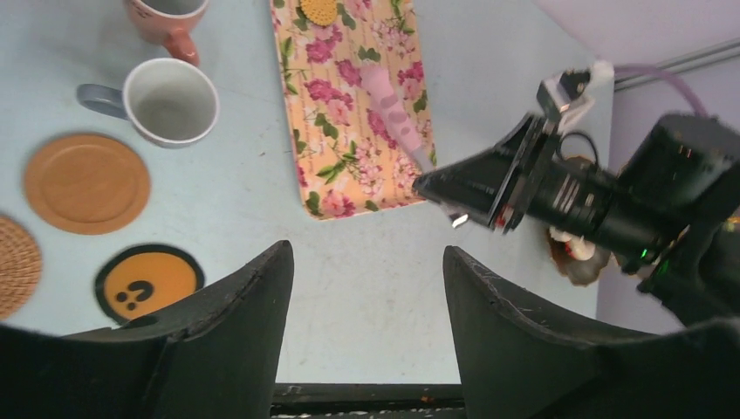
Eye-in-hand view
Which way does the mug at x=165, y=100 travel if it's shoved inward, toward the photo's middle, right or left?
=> right
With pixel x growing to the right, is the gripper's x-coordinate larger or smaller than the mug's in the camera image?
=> larger
